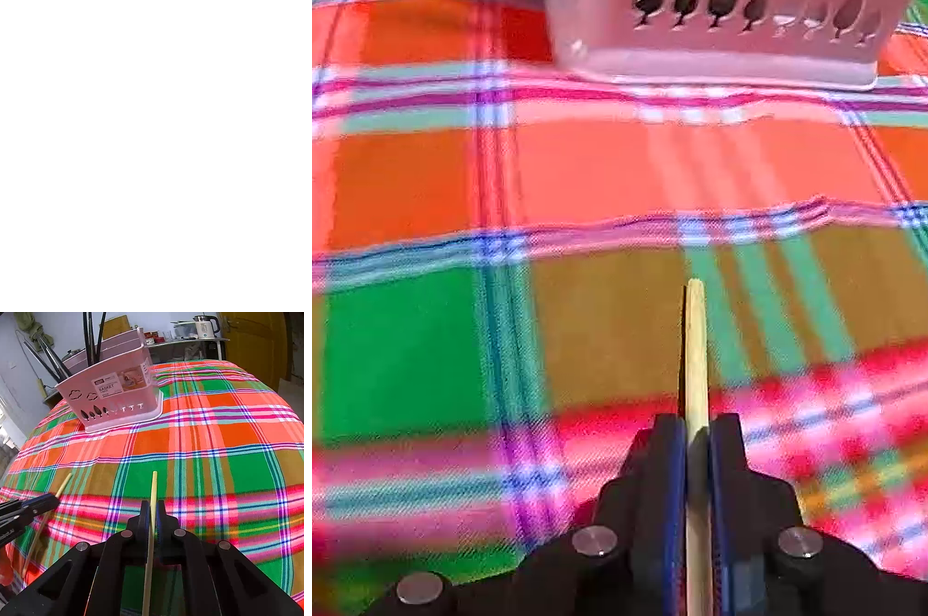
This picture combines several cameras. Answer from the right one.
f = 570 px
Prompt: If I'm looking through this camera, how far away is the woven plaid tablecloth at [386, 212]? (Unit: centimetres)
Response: 15.1 centimetres

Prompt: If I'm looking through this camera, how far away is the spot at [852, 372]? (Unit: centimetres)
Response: 14.5 centimetres

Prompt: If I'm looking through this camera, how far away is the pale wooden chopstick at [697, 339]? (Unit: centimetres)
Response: 14.1 centimetres

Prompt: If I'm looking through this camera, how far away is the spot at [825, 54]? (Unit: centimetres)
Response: 21.0 centimetres

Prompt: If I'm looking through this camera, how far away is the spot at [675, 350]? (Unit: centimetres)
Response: 14.2 centimetres

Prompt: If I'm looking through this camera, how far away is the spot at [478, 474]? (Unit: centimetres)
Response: 12.0 centimetres

